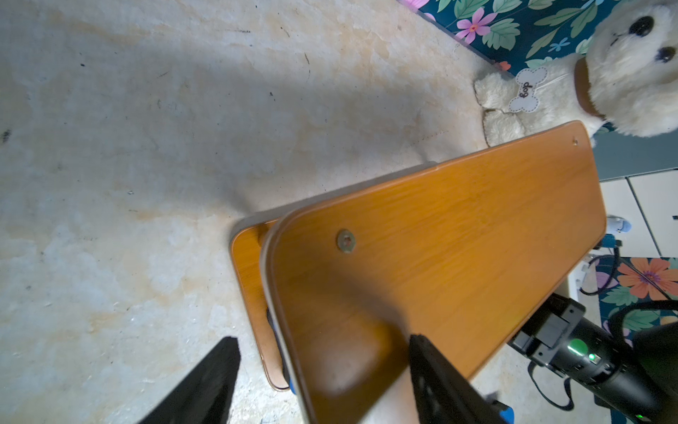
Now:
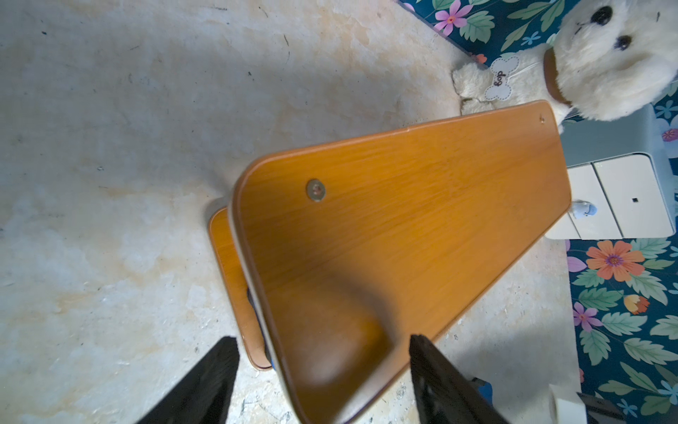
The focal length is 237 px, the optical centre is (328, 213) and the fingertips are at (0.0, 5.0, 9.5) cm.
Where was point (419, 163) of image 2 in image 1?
[447, 201]
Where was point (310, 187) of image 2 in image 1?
[341, 238]
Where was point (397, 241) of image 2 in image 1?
[425, 286]
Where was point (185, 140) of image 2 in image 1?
[209, 163]
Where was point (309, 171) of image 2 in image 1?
[339, 222]
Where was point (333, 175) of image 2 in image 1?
[362, 223]
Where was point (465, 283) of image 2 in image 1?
[495, 325]
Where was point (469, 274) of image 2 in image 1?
[499, 315]
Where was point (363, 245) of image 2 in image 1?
[391, 293]
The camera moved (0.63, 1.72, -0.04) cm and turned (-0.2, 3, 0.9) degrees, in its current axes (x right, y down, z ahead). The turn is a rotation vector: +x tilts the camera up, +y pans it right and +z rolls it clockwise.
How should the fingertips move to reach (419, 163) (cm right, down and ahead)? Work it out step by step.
Same point in image 1: (447, 201)
Lens distortion: small
Without the rotation = (447, 201) rotated by (0.2, -3, -0.9) degrees = (432, 199)
Disparity in y = 199 - 163 = 36 px
Pixels from centre = 199 - 213 = -14 px
Depth = (focal length × move down - pixels from centre × move ahead) / disparity = (237 × 1.72 - (-14) × (-0.04)) / 36 = (407.64 - 0.56) / 36 = 407.08 / 36 = 11.3 cm
Right of the camera = (x - centre x) × depth / focal length = (419 - 328) × 11.3 / 237 = 4.3 cm
Down from the camera = (y - centre y) × depth / focal length = (163 - 213) × 11.3 / 237 = -2.4 cm
From the fingertips = (right, down, depth) - fingertips = (4.3, -2.4, 11.3) - (0.0, 5.0, 9.5) = (4.3, -7.4, 1.8) cm
Between the fingers? no
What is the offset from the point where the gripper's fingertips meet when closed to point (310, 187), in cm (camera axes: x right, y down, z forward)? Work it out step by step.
Same point in image 1: (341, 238)
Lens distortion: small
Without the rotation = (341, 238) rotated by (0.2, -3, -0.9) degrees = (329, 237)
Disparity in y = 237 - 187 = 50 px
Pixels from centre = 237 - 213 = 24 px
Depth = (focal length × move down - pixels from centre × move ahead) / disparity = (237 × 1.72 - 24 × (-0.04)) / 50 = (407.64 - (-0.96)) / 50 = 408.6 / 50 = 8.2 cm
Right of the camera = (x - centre x) × depth / focal length = (310 - 328) × 8.2 / 237 = -0.6 cm
Down from the camera = (y - centre y) × depth / focal length = (187 - 213) × 8.2 / 237 = -0.9 cm
From the fingertips = (right, down, depth) - fingertips = (-0.6, -0.9, 8.2) - (0.0, 5.0, 9.5) = (-0.6, -5.9, -1.3) cm
Between the fingers? no
